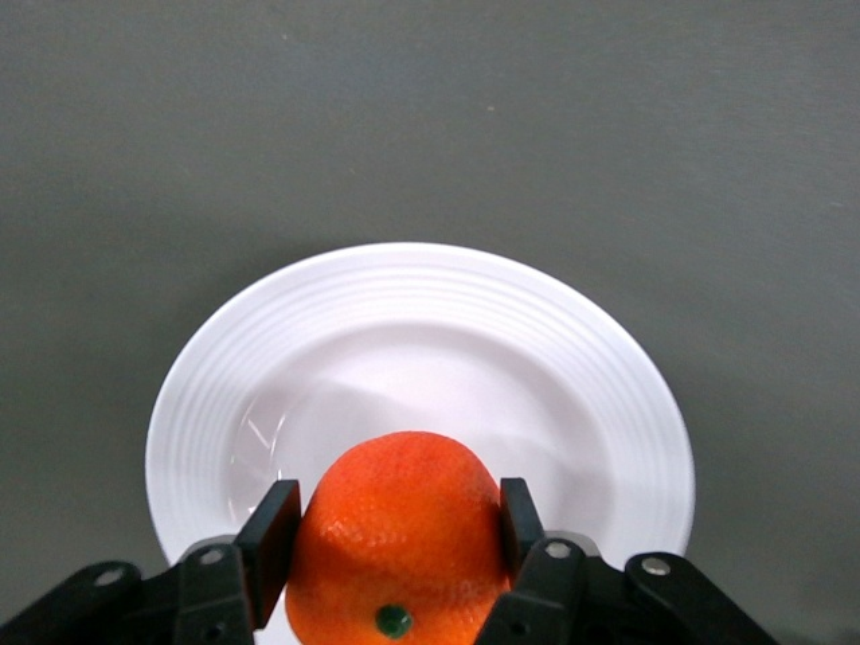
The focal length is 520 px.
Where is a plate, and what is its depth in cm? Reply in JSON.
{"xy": [359, 343], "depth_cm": 20.7}
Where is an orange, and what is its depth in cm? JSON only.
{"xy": [398, 558], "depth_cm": 13.4}
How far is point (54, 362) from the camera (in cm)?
23.6
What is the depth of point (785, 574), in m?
0.252
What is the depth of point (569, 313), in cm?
19.2
